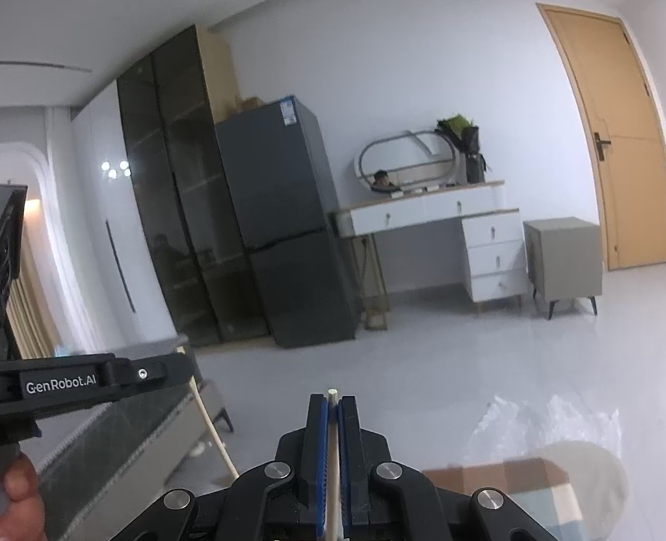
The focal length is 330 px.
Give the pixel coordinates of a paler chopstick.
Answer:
(333, 481)

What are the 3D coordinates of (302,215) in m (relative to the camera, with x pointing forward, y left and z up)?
(1.710, 0.158, 0.293)

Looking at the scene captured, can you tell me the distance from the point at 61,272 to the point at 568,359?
3539mm

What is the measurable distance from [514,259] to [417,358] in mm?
787

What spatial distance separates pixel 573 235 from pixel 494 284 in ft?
1.77

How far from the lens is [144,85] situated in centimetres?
181.4

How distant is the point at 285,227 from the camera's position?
1740 millimetres

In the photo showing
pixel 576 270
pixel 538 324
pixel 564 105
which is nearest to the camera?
pixel 576 270

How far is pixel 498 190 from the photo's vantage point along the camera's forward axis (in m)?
1.55

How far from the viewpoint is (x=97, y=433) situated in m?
0.62

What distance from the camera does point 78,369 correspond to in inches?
3.51

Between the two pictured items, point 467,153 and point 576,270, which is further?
point 467,153

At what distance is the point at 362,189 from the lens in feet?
6.99

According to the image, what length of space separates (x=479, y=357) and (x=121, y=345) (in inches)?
105.96

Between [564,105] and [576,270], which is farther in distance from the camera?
[564,105]

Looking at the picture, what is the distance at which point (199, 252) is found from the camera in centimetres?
201.1

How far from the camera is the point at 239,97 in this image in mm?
2121

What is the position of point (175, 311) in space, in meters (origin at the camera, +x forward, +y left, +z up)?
(2.172, 1.145, -0.270)
